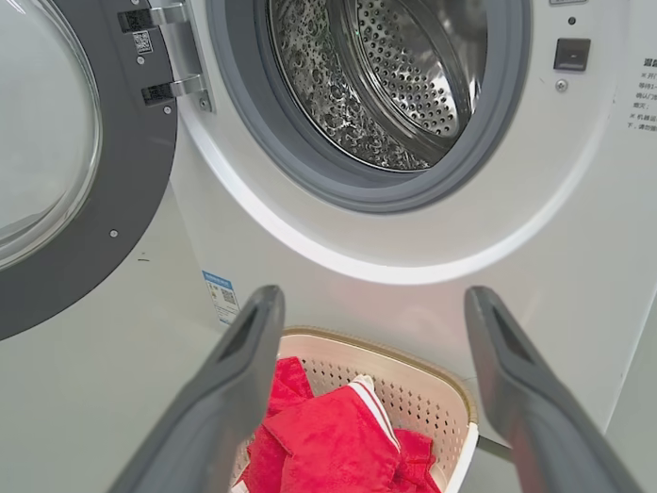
Question: What's the depth to the point at column 46, row 124?
Answer: 42.2 centimetres

Question: Say whether the point at column 409, row 77 sits closer to the lens than the point at column 366, row 336 does.
Answer: no

Question: Work out whether the point at column 257, row 214 or the point at column 590, row 332 is the more distant one.
Answer: the point at column 257, row 214

Question: The point at column 216, row 169 from the point at column 590, row 332, distance?
Answer: 43.6 centimetres

